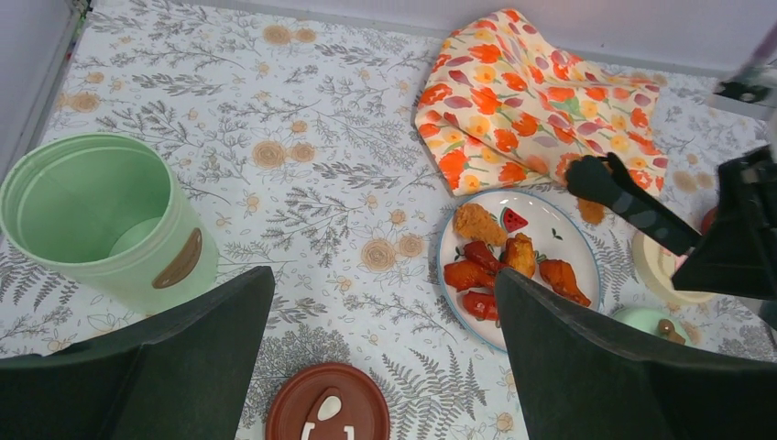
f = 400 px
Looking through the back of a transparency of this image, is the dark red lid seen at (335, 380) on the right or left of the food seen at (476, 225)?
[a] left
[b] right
b
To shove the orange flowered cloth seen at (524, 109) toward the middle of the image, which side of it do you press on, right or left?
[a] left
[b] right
b
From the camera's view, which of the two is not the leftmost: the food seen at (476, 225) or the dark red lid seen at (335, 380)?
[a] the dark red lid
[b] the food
b
